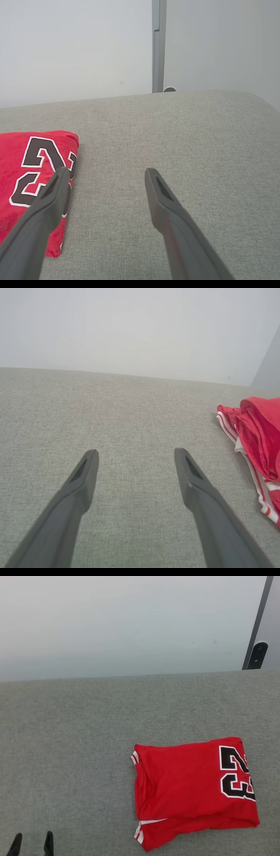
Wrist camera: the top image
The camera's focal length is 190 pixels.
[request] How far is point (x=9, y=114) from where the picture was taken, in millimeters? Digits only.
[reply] 408
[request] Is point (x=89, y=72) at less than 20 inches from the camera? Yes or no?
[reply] no
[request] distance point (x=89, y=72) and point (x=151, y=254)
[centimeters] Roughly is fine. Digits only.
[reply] 57
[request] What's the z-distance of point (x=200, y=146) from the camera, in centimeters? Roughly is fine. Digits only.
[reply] 31
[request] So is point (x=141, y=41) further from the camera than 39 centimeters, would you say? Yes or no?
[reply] yes
